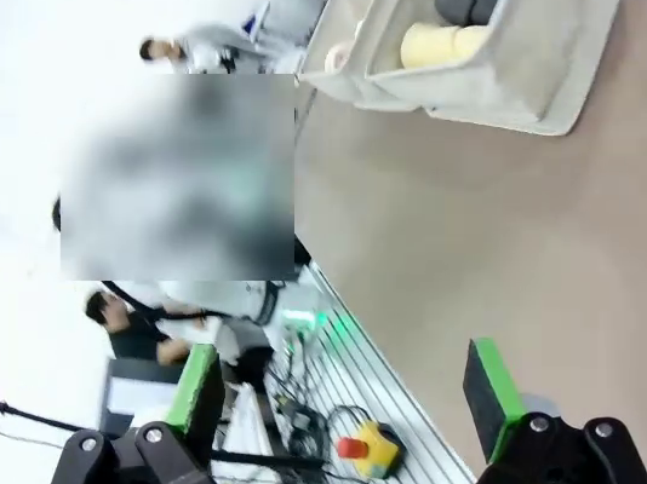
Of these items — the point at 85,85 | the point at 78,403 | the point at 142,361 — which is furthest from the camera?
the point at 85,85

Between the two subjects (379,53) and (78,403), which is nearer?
(379,53)

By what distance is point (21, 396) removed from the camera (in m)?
2.374

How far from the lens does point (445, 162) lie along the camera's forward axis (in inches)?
22.18

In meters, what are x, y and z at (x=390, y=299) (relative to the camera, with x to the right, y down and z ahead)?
(0.091, 0.078, 0.590)

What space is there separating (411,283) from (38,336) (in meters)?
3.365

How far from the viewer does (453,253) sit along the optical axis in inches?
19.56

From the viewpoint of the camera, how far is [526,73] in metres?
0.330

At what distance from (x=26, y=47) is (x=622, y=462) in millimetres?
4852

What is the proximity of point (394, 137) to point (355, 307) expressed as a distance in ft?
0.954

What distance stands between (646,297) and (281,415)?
0.972 meters

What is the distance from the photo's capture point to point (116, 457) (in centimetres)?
8.8

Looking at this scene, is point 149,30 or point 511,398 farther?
point 149,30

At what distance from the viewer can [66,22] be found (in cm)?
339.1

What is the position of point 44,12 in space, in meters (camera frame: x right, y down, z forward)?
(-2.769, -2.227, 3.289)

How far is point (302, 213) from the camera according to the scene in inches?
40.38

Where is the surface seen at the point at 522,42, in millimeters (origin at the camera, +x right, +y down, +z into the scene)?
(165, -168, 318)

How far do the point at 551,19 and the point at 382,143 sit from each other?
44.4 centimetres

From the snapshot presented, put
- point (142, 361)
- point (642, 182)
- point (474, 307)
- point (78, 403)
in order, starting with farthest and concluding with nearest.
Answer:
point (78, 403) → point (142, 361) → point (474, 307) → point (642, 182)

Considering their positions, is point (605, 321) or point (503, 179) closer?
point (605, 321)

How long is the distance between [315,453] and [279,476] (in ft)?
0.436

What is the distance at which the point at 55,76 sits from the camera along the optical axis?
3524 millimetres

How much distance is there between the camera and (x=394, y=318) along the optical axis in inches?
22.38
